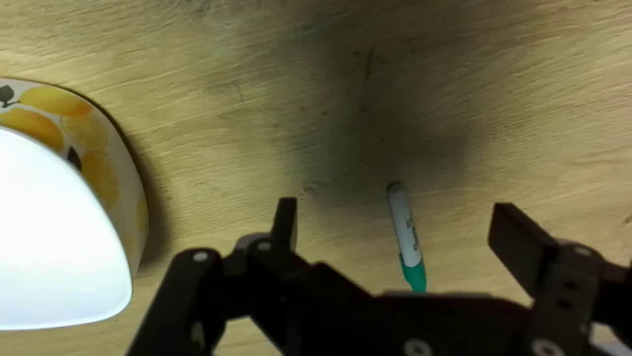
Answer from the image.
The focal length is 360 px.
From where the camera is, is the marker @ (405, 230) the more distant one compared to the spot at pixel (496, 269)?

No.

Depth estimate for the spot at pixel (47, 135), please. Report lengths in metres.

0.188 metres.

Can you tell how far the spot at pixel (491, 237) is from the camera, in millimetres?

156 millimetres.

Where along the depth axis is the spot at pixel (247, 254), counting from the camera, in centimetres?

11.1 centimetres.

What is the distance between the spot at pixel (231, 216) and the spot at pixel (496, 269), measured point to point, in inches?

10.8 inches.

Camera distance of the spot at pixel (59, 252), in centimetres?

23.7 centimetres.

